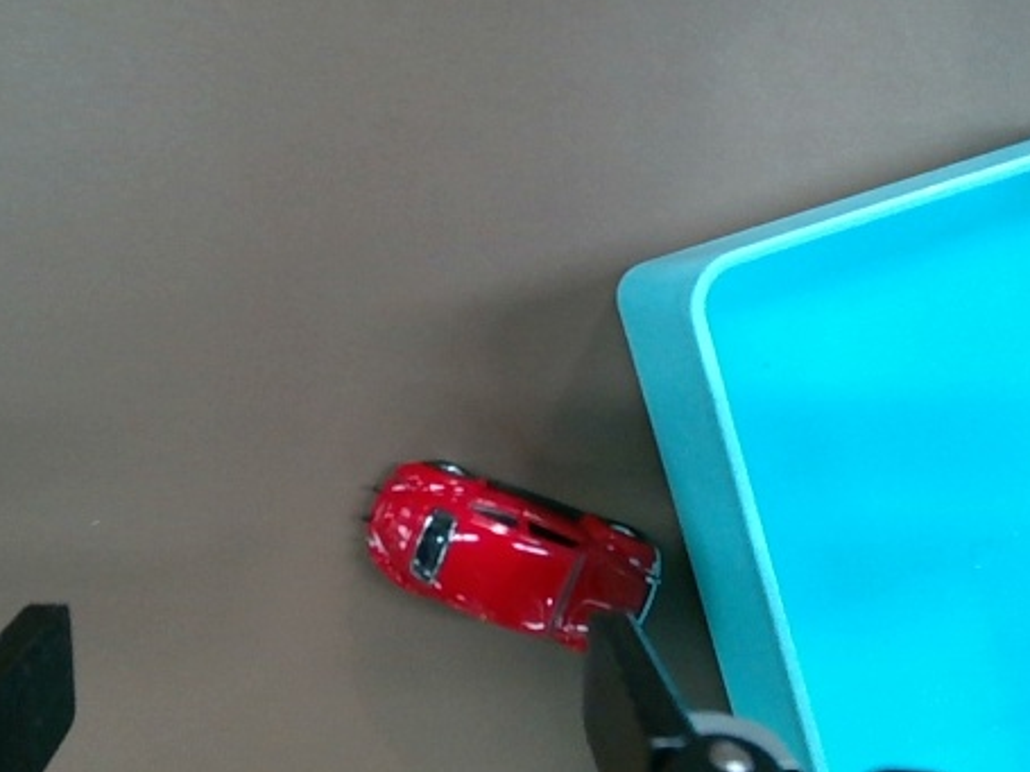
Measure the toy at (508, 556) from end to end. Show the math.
True size: about 10.8 cm
Endpoints: (370, 508), (648, 606)
Size in the image = sqrt((648 - 370)^2 + (606 - 508)^2) = 295 px
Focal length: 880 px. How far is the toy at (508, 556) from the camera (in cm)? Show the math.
Depth = focal length * true size / size in the image = 880 * 10.8 / 295 = 32.2 cm
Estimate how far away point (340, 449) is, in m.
0.33
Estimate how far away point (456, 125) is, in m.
0.32
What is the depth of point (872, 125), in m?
0.33
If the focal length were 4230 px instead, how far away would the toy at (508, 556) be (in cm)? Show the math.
Depth = focal length * true size / size in the image = 4230 * 10.8 / 295 = 154.9 cm
